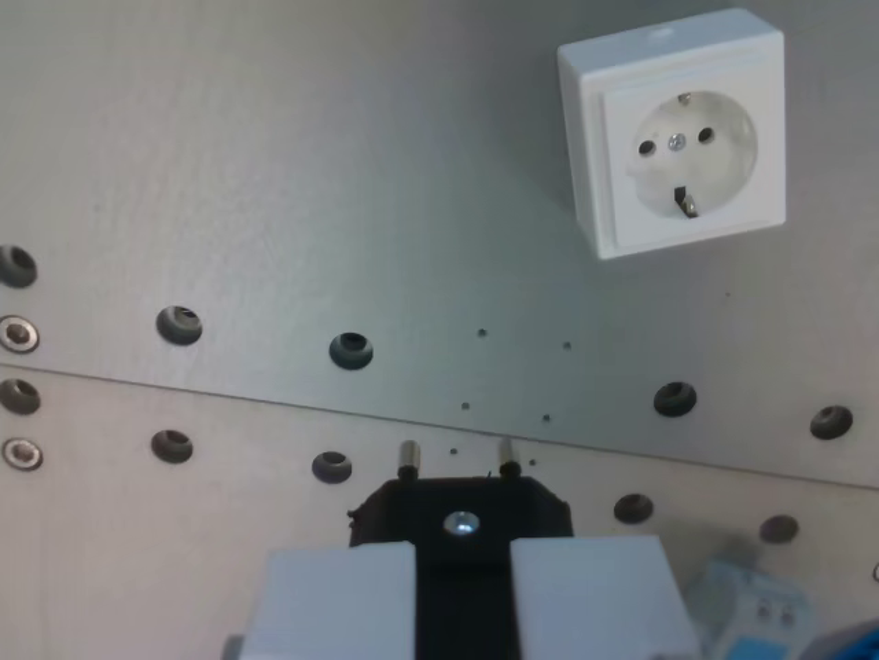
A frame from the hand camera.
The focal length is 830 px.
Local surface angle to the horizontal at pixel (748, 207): 3°
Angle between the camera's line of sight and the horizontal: 63°
